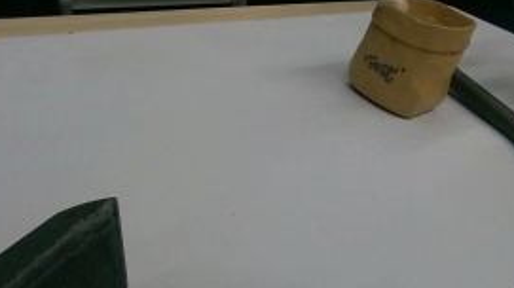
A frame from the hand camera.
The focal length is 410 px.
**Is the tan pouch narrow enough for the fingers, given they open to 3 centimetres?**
No

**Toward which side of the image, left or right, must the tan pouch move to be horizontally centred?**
Left

